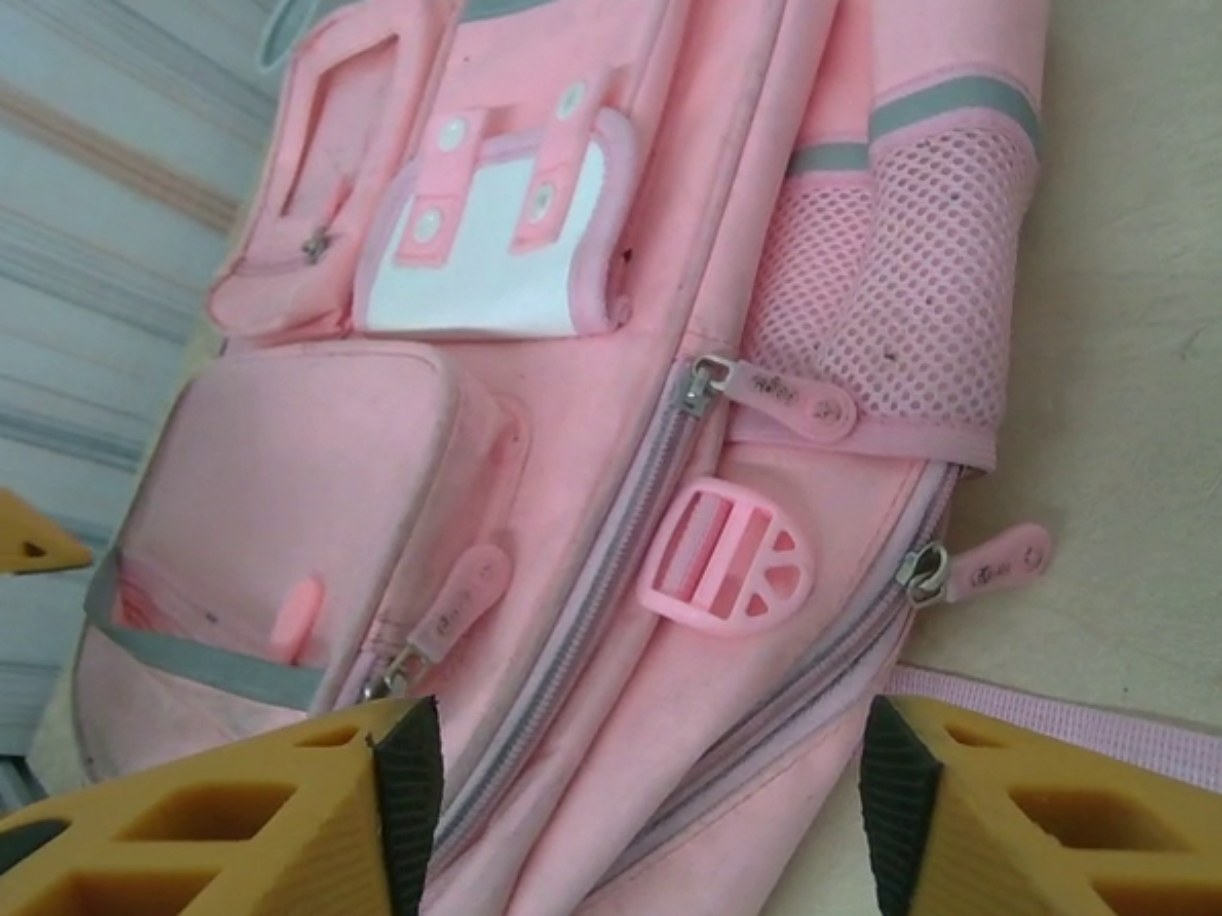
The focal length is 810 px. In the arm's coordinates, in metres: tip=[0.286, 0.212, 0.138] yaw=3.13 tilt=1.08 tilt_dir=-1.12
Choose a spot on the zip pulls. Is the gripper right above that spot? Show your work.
Zip pulls: at (703, 387)
Spot straight below the gripper: (1008, 788)
Gap right in the picture ≈ -0.028 m
Gap up in the picture ≈ 0.082 m
Picture right, in the arm's axes = (cos(yaw), sin(yaw)) = (cos(3.13), sin(3.13)) = (-1.000, 0.012)
Picture up, in the arm's axes = (-sin(yaw), cos(yaw)) = (-0.012, -1.000)
Move = gap right × picture right + gap up × picture up = -0.028 × (-1.000, 0.012) + 0.082 × (-0.012, -1.000) = (0.027, -0.082) m
Goal = tip + move = (0.286, 0.212) + (0.027, -0.082) = (0.313, 0.130) m
Length of the move = √(0.027² + (-0.082)²) = 0.086 m
Lined up (within 0.02 m)? 0.086 ≥ 0.02, so no
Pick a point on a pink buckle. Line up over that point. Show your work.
Pink buckle: at (728, 555)
Spot straight below the gripper: (1008, 788)
Gap right in the picture ≈ -0.028 m
Gap up in the picture ≈ 0.044 m
Picture right, in the arm's axes = (cos(yaw), sin(yaw)) = (cos(3.13), sin(3.13)) = (-1.000, 0.012)
Picture up, in the arm's axes = (-sin(yaw), cos(yaw)) = (-0.012, -1.000)
Move = gap right × picture right + gap up × picture up = -0.028 × (-1.000, 0.012) + 0.044 × (-0.012, -1.000) = (0.027, -0.044) m
Goal = tip + move = (0.286, 0.212) + (0.027, -0.044) = (0.313, 0.168) m
Length of the move = √(0.027² + (-0.044)²) = 0.052 m
Lined up already (within 0.02 m)? 0.052 ≥ 0.02, so no
